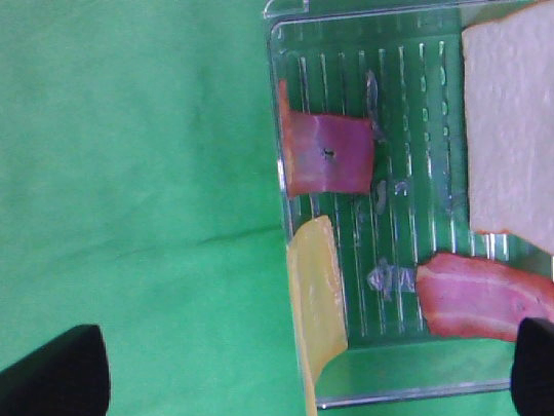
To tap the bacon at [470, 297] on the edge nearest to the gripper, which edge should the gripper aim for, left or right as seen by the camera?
left
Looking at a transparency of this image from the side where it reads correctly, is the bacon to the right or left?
right
